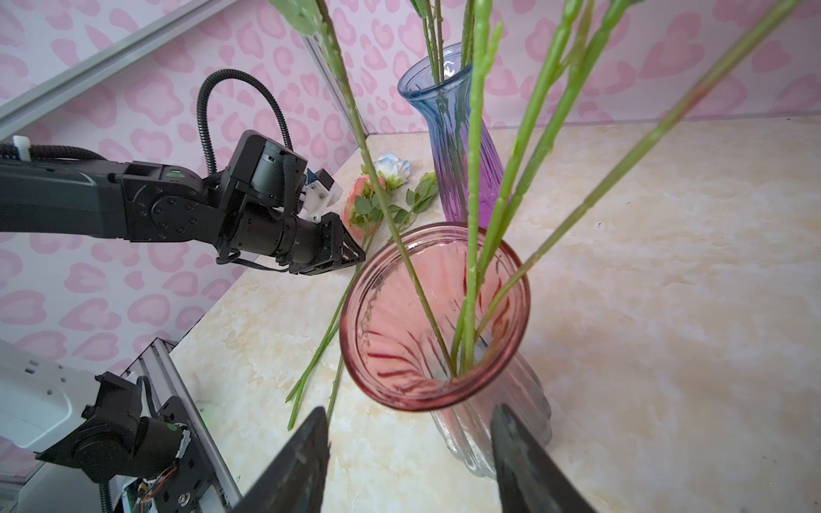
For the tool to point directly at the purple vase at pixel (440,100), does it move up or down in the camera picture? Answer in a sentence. It has to go up to point at the purple vase at pixel (440,100).
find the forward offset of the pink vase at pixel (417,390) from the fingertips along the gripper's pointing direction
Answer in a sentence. It's 27mm.
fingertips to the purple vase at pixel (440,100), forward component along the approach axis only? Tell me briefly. Approx. 285mm.
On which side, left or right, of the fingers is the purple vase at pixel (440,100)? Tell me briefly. Right, as far as I can tell.
